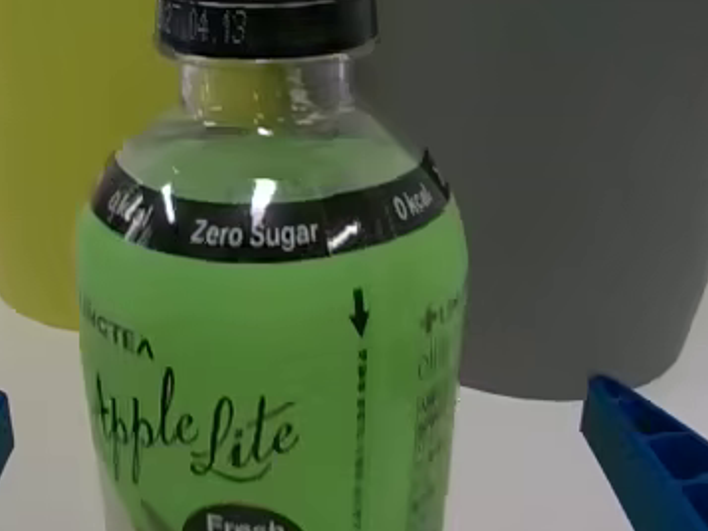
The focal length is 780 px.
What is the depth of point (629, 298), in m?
0.303
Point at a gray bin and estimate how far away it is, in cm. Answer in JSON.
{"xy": [590, 98], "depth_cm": 26.1}
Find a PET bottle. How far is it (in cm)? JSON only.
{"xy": [272, 417], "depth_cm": 10.3}
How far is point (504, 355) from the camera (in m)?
0.320
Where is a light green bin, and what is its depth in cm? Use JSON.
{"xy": [62, 70], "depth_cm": 31.0}
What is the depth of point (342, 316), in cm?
10.0
